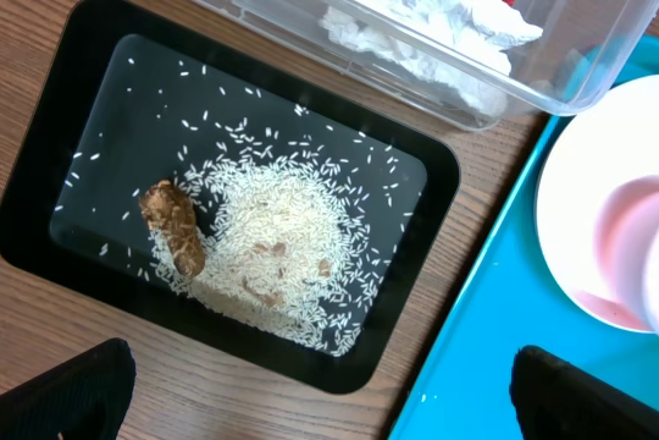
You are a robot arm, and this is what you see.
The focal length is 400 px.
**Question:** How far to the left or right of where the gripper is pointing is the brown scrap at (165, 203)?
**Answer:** 10.8 cm left

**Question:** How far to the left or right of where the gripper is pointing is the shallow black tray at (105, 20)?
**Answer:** 14.5 cm left

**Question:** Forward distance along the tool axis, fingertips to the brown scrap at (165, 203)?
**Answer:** 17.6 cm

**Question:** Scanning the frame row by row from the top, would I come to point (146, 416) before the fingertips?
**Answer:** no

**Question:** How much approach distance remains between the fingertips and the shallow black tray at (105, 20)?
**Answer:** 22.1 cm

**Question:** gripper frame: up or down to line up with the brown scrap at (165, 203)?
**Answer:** down

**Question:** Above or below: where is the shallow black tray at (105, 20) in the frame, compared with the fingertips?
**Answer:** above

